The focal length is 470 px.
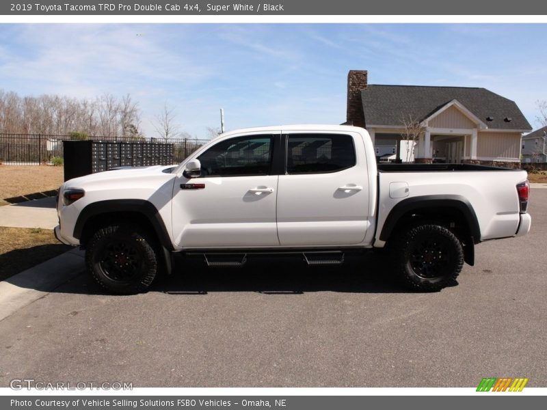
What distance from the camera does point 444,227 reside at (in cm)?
558

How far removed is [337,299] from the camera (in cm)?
543

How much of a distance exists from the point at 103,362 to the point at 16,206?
8.74 m

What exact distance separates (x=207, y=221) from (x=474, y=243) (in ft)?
10.5

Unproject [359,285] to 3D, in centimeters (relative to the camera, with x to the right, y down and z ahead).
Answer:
(109, 102, 597)

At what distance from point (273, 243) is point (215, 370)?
82.3 inches

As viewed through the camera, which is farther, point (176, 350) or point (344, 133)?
point (344, 133)

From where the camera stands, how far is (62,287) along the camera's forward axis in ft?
19.6

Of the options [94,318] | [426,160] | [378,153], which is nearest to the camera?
[94,318]

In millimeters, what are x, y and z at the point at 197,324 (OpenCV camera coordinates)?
(-750, 1185, 4711)

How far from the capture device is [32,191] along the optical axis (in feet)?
45.1

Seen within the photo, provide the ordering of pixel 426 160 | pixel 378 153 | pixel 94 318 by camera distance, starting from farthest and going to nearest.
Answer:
1. pixel 378 153
2. pixel 426 160
3. pixel 94 318

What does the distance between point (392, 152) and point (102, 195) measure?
3382 centimetres

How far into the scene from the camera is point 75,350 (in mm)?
4141

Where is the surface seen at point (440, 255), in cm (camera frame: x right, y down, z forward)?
(199, 61, 566)

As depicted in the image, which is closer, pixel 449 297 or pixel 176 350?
pixel 176 350

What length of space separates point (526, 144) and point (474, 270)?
78.5m

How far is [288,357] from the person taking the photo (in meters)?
3.95

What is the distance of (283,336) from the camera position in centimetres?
439

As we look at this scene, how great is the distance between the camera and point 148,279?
5570mm

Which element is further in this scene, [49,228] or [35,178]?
[35,178]

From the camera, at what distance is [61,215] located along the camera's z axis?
5.54 metres

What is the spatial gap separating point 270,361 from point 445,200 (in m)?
2.87
